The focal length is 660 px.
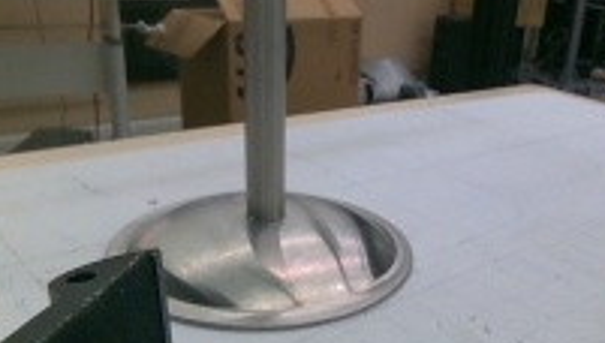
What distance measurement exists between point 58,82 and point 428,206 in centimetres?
179.5

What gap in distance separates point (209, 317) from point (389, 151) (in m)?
0.275

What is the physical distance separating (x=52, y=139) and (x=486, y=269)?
224.3 centimetres

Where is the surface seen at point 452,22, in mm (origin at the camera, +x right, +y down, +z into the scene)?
(785, -772, 3397)

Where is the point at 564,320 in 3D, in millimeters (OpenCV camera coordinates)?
(120, 68, 282)

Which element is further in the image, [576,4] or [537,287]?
[576,4]

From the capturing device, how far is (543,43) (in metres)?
3.992

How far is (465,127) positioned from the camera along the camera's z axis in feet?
1.987

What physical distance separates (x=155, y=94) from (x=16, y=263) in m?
2.609

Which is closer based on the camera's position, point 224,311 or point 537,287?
point 224,311

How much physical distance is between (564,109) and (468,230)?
0.400 m

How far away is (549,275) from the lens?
0.325 meters

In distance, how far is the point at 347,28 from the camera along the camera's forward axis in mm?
2177

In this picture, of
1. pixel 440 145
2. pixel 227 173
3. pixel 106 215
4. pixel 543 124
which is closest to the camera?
pixel 106 215

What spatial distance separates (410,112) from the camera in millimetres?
643

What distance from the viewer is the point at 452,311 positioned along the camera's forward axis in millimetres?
289

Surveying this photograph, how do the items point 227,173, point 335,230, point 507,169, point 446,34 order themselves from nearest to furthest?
point 335,230 < point 227,173 < point 507,169 < point 446,34

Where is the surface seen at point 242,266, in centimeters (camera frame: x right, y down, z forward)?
(-2.6, 4.4, 30.5)

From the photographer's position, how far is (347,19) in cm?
216.8

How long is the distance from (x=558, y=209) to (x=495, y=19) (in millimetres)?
1212

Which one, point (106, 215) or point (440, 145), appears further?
point (440, 145)

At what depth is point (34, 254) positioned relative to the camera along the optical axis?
0.335 metres

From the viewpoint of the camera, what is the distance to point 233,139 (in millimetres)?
529
